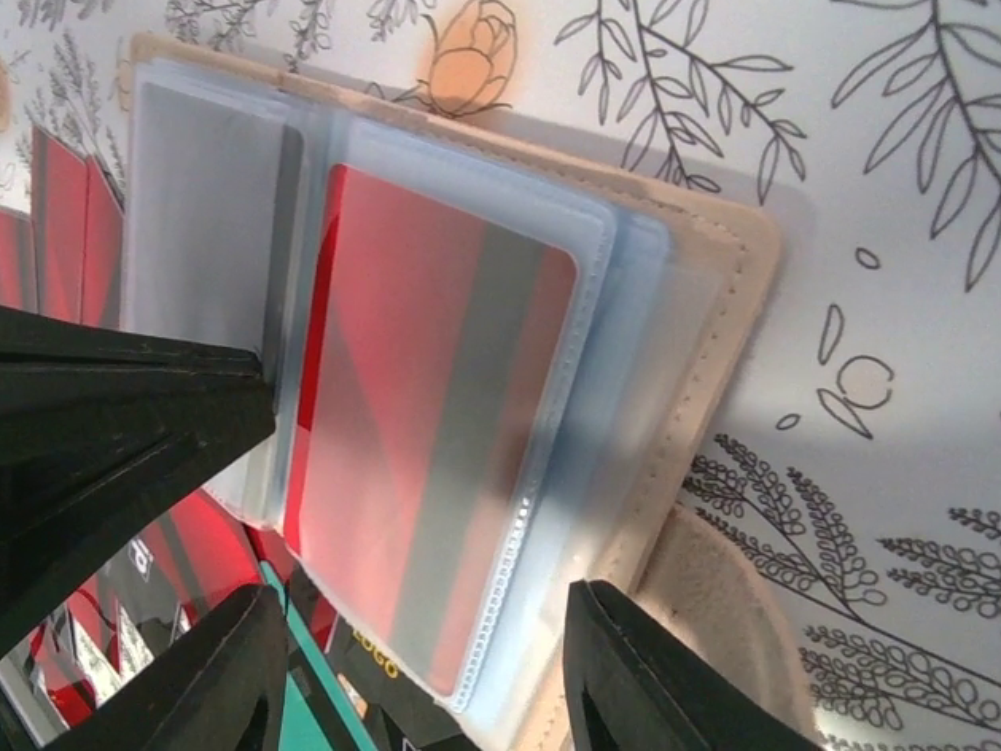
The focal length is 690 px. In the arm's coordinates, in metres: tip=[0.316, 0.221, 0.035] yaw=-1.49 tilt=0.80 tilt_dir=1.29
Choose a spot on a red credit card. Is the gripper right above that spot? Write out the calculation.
Red credit card: pixel (443, 290)
Going straight down, the gripper lands at: (518, 571)
Offset right in the image ≈ -0.015 m
Offset up in the image ≈ 0.043 m
Image right, in the arm's axes = (cos(yaw), sin(yaw)) = (cos(-1.49), sin(-1.49)) = (0.081, -0.997)
Image up, in the arm's axes = (-sin(yaw), cos(yaw)) = (0.997, 0.081)
Move = offset right × image right + offset up × image up = -0.015 × (0.081, -0.997) + 0.043 × (0.997, 0.081) = (0.042, 0.018) m
Goal = tip + move = (0.316, 0.221) + (0.042, 0.018) = (0.358, 0.239) m
Distance to move = √(0.042² + 0.018²) = 0.046 m
Lined up (within 0.02 m)? 0.046 ≥ 0.02, so no
